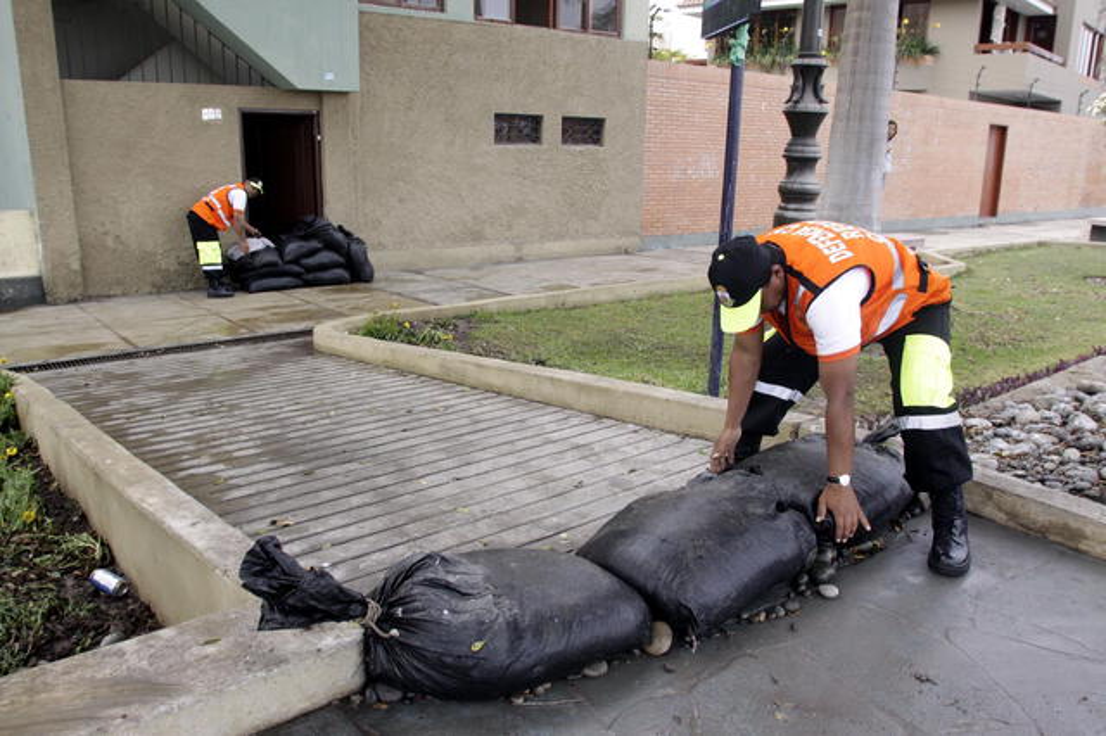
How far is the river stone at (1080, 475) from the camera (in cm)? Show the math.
Endpoints: (1064, 474), (1100, 474)
Actual size ≈ 17.9 cm
Apparent size = 1100 − 1064 = 36 px
Focal length ≈ 880 px
Depth = focal length × actual size / apparent size = 880 × 17.9 / 36 = 437.6 cm
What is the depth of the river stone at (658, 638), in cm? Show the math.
Endpoints: (665, 621), (654, 657)
Actual size ≈ 12.0 cm
Apparent size = √((665 − 654)² + (657 − 621)²) = 38 px
Depth = focal length × actual size / apparent size = 880 × 12.0 / 38 = 277.9 cm
